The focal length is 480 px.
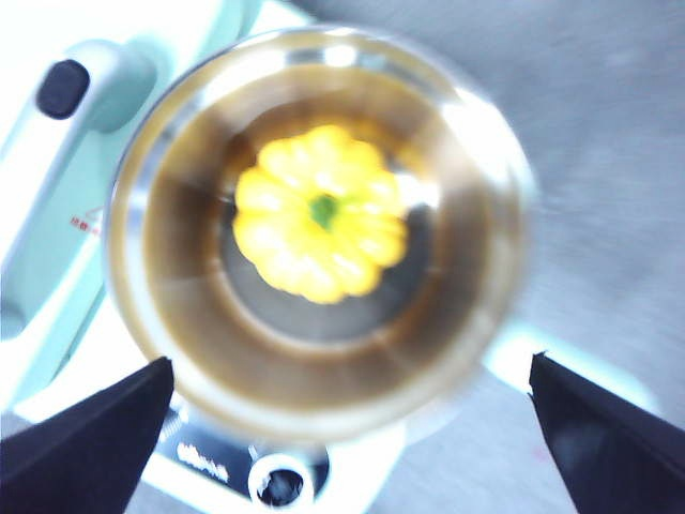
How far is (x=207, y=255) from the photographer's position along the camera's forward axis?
214 millimetres

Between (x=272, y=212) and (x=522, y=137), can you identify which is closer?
(x=272, y=212)

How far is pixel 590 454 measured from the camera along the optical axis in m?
0.096

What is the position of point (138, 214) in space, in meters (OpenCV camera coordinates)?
(-0.077, -0.015, 0.175)

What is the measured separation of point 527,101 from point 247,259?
8.15 inches

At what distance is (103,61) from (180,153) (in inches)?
1.89

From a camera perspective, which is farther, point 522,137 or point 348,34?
point 522,137

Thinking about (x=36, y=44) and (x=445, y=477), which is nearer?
(x=36, y=44)

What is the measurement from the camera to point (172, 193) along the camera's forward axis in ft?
0.611

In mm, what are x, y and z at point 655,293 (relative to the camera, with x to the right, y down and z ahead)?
(202, 25, 321)

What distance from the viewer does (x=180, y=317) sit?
192 millimetres

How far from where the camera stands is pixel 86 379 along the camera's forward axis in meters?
0.260

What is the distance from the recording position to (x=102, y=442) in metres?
0.093

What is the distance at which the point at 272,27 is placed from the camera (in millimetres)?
254

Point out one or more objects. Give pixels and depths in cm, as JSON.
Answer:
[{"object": "yellow pumpkin", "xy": [319, 214], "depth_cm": 20.4}]

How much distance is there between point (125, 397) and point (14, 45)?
191 mm

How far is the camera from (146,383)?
108mm

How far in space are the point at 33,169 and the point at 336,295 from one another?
0.417 ft
